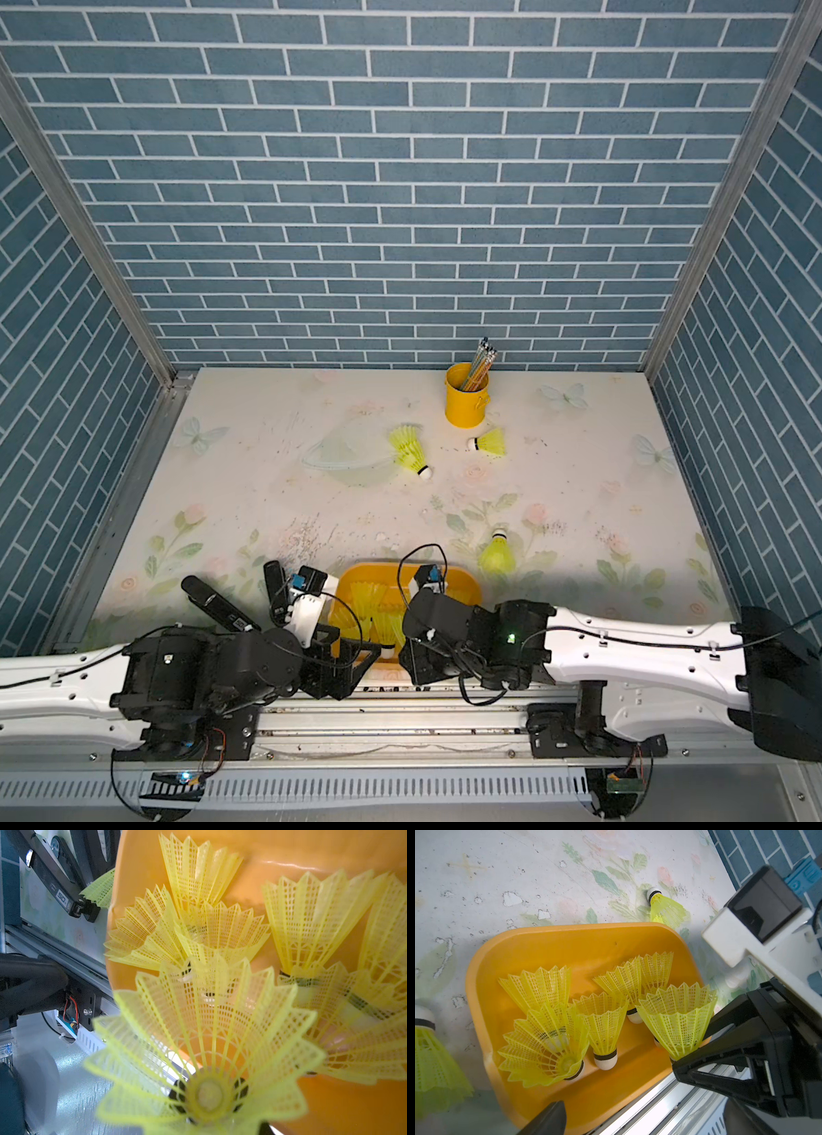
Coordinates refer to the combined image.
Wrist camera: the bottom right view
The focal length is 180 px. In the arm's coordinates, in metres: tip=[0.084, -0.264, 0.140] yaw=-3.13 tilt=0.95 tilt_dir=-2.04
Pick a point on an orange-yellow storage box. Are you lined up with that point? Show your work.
Orange-yellow storage box: at (565, 940)
Going straight down, the gripper lands at: (581, 1084)
Error right in the picture ≈ -0.041 m
Error up in the picture ≈ 0.130 m
Picture right, in the arm's axes = (cos(yaw), sin(yaw)) = (cos(-3.13), sin(-3.13)) = (-1.000, -0.012)
Picture up, in the arm's axes = (-sin(yaw), cos(yaw)) = (0.012, -1.000)
Move = error right * picture right + error up * picture up = -0.041 * (-1.000, -0.012) + 0.130 * (0.012, -1.000) = (0.043, -0.130) m
New position = tip + move = (0.084, -0.264) + (0.043, -0.130) = (0.127, -0.394) m
Distance to move = sqrt(0.043^2 + (-0.130)^2) = 0.137 m
Lined up (within 0.02 m)? 0.137 >= 0.02, so no
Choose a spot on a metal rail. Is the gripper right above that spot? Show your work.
Metal rail: at (670, 1107)
Going straight down, the gripper lands at: (581, 1084)
Error right in the picture ≈ 0.128 m
Error up in the picture ≈ -0.033 m
Picture right, in the arm's axes = (cos(yaw), sin(yaw)) = (cos(-3.13), sin(-3.13)) = (-1.000, -0.012)
Picture up, in the arm's axes = (-sin(yaw), cos(yaw)) = (0.012, -1.000)
Move = error right * picture right + error up * picture up = 0.128 * (-1.000, -0.012) + (-0.033) * (0.012, -1.000) = (-0.128, 0.031) m
New position = tip + move = (0.084, -0.264) + (-0.128, 0.031) = (-0.044, -0.233) m
Distance to move = sqrt((-0.128)^2 + 0.031^2) = 0.132 m
Lined up (within 0.02 m)? 0.132 >= 0.02, so no
